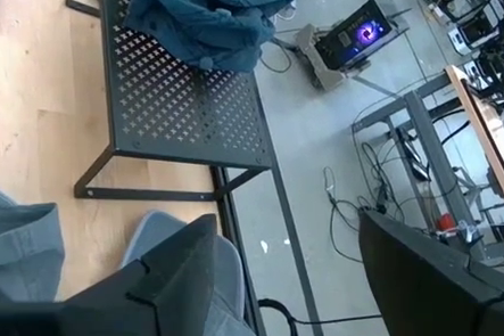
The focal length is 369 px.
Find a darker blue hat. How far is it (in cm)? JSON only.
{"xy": [206, 4], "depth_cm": 39.5}
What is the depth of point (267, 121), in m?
2.194
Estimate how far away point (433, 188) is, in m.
2.603
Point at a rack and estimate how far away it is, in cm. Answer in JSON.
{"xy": [183, 106], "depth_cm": 43.6}
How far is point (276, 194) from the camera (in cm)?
198.8
